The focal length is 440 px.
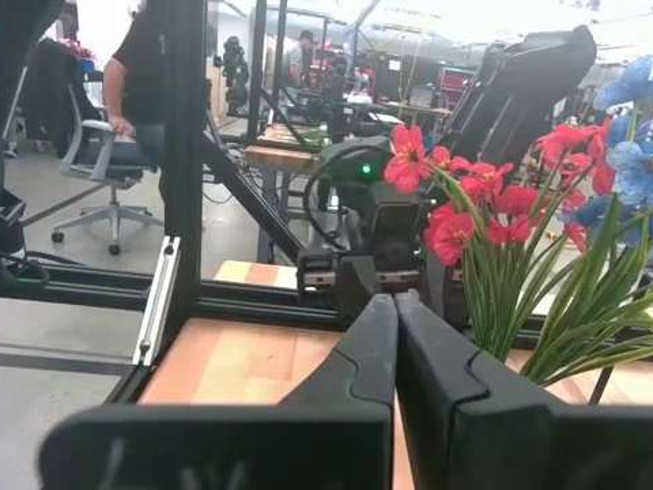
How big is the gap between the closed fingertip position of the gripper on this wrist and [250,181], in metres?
0.448

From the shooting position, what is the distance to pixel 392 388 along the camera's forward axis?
0.207 ft

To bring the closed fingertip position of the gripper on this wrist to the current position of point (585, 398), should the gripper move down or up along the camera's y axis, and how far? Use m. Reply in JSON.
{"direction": "down", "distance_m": 0.162}

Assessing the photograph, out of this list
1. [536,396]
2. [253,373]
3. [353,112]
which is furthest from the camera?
[353,112]

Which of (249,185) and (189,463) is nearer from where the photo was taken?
(189,463)

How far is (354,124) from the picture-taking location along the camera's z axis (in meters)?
1.797

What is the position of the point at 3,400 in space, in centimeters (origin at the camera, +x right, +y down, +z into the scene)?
(-102.1, 49.3, 145.6)

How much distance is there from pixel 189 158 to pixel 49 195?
133.02 inches

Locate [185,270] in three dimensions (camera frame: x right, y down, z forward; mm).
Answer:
(-171, 30, 552)

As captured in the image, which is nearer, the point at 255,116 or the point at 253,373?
the point at 253,373

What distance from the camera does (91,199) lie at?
3357 mm

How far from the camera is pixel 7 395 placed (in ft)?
4.844

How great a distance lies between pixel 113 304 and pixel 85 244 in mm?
2351

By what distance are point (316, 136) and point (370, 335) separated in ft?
6.005

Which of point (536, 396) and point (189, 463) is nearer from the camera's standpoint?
point (189, 463)

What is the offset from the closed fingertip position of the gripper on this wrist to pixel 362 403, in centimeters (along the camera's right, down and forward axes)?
(-1.2, 0.3, -5.0)

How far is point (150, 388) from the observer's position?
0.450 metres

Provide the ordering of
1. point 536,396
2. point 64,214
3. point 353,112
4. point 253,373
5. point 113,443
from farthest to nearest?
point 64,214 > point 353,112 > point 253,373 > point 536,396 > point 113,443

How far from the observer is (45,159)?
413.2 centimetres

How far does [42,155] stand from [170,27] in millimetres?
4572

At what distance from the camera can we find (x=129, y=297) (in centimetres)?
57.4

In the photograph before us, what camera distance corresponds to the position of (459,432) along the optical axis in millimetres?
60

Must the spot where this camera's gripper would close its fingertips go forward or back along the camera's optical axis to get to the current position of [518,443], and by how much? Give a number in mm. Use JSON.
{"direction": "back", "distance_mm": 65}

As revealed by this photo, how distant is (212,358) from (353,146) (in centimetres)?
28.1

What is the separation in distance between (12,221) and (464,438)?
647mm

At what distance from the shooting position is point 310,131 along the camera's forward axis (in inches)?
74.40

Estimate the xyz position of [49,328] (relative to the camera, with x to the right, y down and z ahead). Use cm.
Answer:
(-110.7, 33.5, 183.1)
